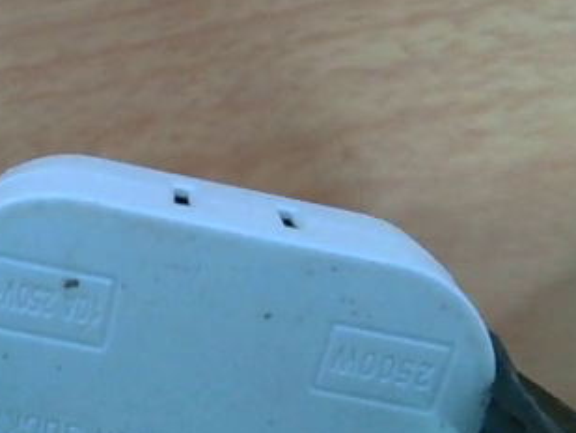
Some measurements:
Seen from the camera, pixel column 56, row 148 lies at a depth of 11 centimetres.
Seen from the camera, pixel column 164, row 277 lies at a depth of 7 centimetres.
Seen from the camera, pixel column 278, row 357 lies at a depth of 7 centimetres.
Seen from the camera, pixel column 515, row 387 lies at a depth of 8 centimetres.
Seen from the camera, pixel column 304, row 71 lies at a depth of 11 centimetres.
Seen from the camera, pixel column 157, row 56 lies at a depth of 11 centimetres.
